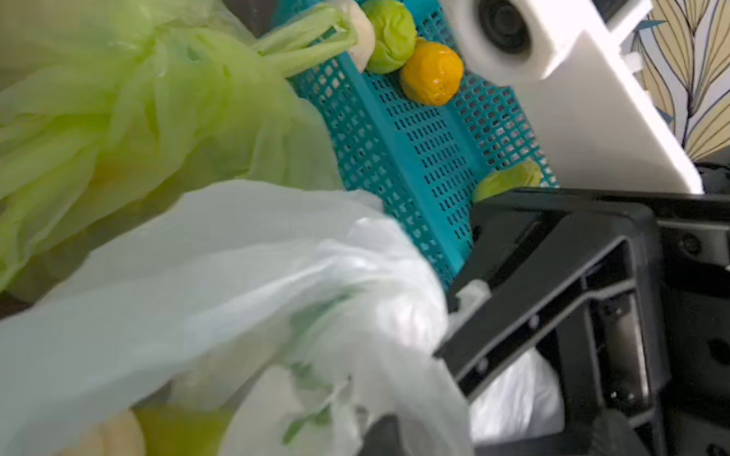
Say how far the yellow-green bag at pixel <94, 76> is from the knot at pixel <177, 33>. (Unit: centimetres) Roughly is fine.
4
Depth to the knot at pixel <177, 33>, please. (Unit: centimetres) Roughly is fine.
29
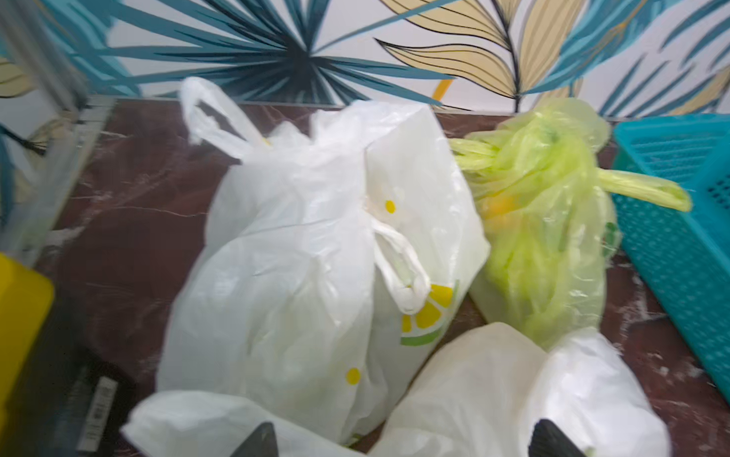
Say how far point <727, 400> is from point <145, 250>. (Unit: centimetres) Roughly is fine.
60
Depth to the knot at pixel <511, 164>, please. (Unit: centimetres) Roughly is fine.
30
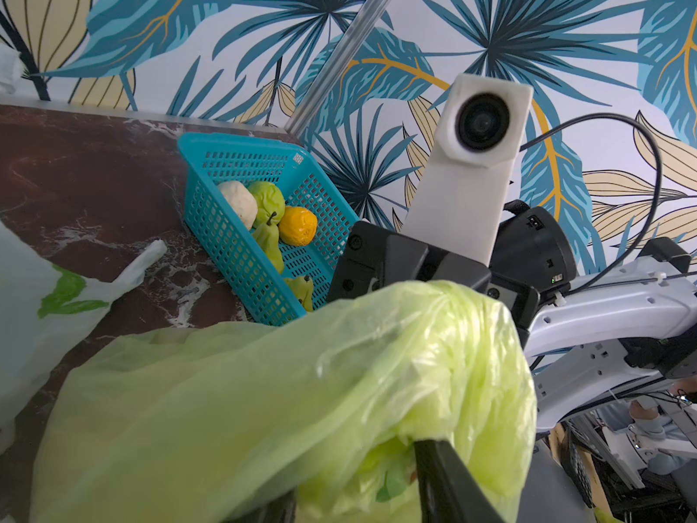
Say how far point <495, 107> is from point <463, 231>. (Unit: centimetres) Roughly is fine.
5
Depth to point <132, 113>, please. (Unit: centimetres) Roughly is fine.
48
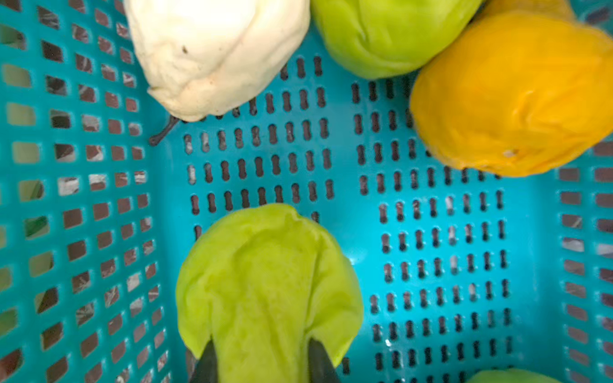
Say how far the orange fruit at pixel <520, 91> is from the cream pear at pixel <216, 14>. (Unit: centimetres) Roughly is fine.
10
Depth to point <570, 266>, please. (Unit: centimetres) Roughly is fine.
18
